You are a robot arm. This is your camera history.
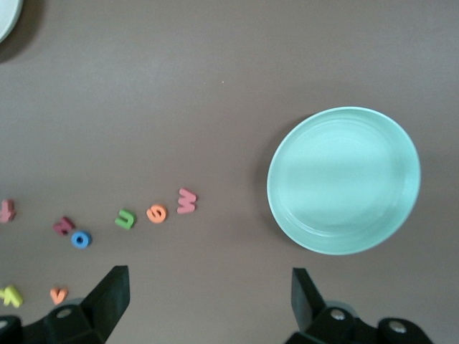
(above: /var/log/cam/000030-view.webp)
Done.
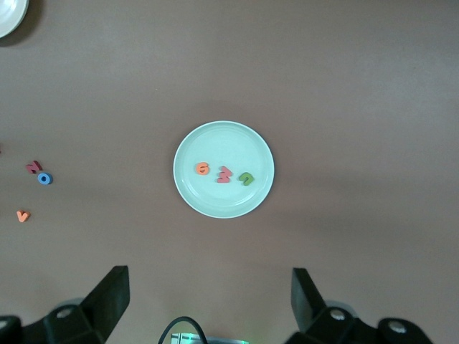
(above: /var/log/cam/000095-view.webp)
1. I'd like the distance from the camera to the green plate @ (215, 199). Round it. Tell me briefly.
Roughly 59 cm from the viewpoint.
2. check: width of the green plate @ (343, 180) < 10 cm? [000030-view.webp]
no
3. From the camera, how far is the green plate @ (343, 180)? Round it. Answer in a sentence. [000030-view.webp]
I'd estimate 38 cm.
